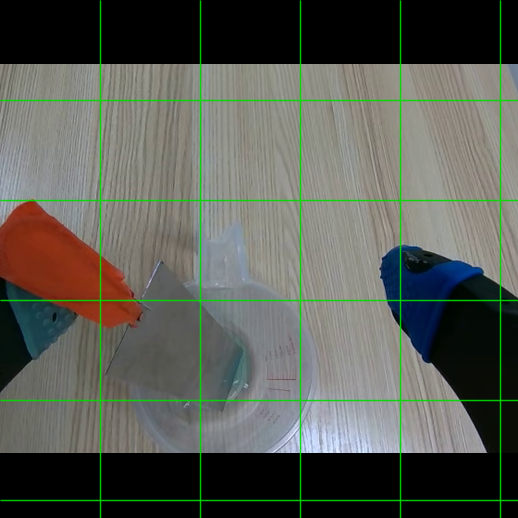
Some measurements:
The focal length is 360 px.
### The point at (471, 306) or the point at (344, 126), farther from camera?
point at (344, 126)

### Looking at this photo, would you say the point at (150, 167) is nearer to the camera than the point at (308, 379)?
no

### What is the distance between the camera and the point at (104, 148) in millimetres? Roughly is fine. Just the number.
303

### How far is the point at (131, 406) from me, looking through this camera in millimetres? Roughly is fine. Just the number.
247

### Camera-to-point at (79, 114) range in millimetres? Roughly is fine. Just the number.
309

